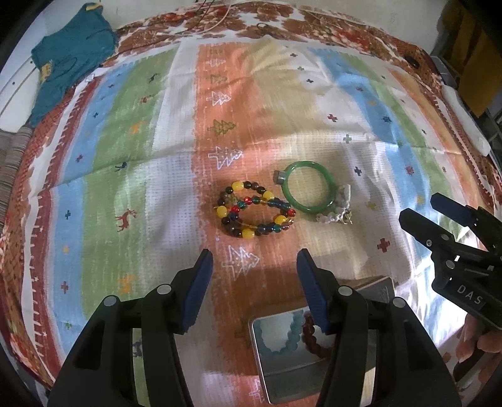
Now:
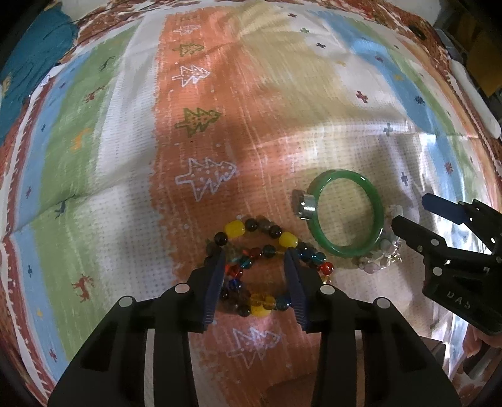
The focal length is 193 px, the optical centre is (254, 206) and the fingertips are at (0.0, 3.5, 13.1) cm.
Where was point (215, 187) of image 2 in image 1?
[229, 162]
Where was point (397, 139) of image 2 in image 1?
[355, 145]
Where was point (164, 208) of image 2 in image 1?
[198, 171]
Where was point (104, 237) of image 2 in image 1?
[154, 185]
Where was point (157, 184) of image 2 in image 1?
[196, 156]
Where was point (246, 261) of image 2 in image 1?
[242, 204]
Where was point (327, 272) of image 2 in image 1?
[291, 215]
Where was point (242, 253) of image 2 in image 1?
[240, 201]
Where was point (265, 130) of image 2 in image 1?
[260, 135]
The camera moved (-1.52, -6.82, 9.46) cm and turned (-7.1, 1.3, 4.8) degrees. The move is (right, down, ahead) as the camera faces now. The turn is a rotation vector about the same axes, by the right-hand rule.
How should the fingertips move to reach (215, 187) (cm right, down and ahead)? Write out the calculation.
Same point in image 1: (229, 162)
Lens distortion: small
Corrected for the turn = (229, 162) rotated by (7.1, -1.3, -4.8) degrees = (219, 138)
Shift in y = 138 - 187 = -49 px
Pixels from centre = 138 - 206 = -68 px
Depth = (focal length × move down - pixels from centre × move ahead) / shift = (193 × (-6.82) - (-68) × 9.46) / (-49) = (-1316.26 - (-643.28)) / (-49) = -672.98 / (-49) = 13.7 cm
Right of the camera = (x - centre x) × depth / focal length = (215 - 254) × 13.7 / 193 = -2.8 cm
Down from the camera = (y - centre y) × depth / focal length = (187 - 206) × 13.7 / 193 = -1.3 cm
Offset = (right, down, depth) - fingertips = (-2.8, -1.3, 13.7) - (0.0, 3.5, 13.1) = (-2.8, -4.8, 0.6) cm
Between the fingers? no
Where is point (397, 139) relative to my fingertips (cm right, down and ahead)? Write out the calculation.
Same point in image 1: (355, 145)
Lens distortion: too large to triangulate
Depth by eye ≈ 16.2 cm
Right of the camera ≈ 16.0 cm
Down from the camera ≈ -7.5 cm
Offset = (right, down, depth) - fingertips = (16.0, -7.5, 16.2) - (0.0, 3.5, 13.1) = (16.0, -11.0, 3.1) cm
Between the fingers? no
